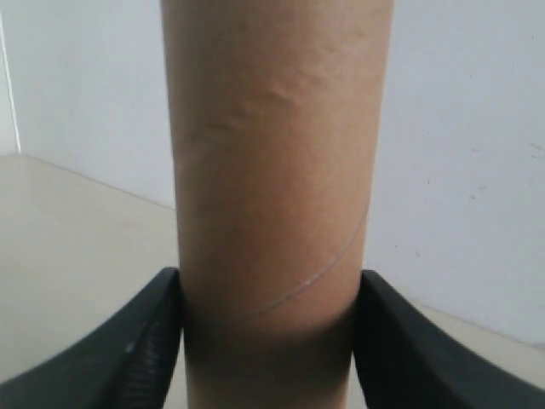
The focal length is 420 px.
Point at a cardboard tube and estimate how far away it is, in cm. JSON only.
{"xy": [275, 81], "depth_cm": 7.9}
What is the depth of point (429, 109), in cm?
33.7
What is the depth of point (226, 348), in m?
0.102
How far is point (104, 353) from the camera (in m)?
0.074
